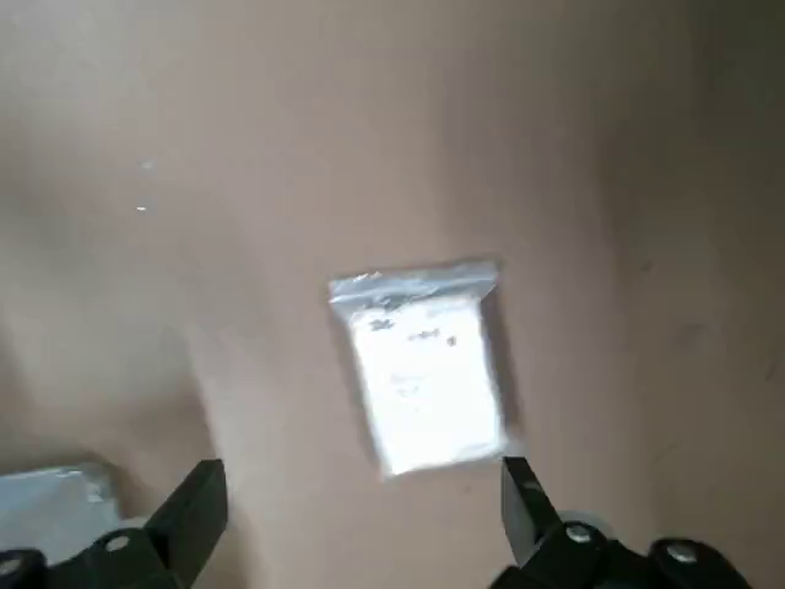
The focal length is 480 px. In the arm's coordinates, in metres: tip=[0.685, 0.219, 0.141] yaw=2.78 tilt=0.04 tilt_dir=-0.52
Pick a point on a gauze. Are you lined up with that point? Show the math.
Gauze: pixel (428, 363)
Spot straight below the gripper: (388, 366)
Error right in the picture ~ 0.024 m
Error up in the picture ~ 0.003 m
Picture right, in the arm's axes = (cos(yaw), sin(yaw)) = (cos(2.78), sin(2.78)) = (-0.935, 0.354)
Picture up, in the arm's axes = (-sin(yaw), cos(yaw)) = (-0.354, -0.935)
Move = error right * picture right + error up * picture up = 0.024 * (-0.935, 0.354) + 0.003 * (-0.354, -0.935) = (-0.024, 0.006) m
Goal = tip + move = (0.685, 0.219) + (-0.024, 0.006) = (0.661, 0.225) m
Length of the move = sqrt((-0.024)**2 + 0.006**2) = 0.025 m
Lined up (within 0.02 m)? 0.025 >= 0.02, so no
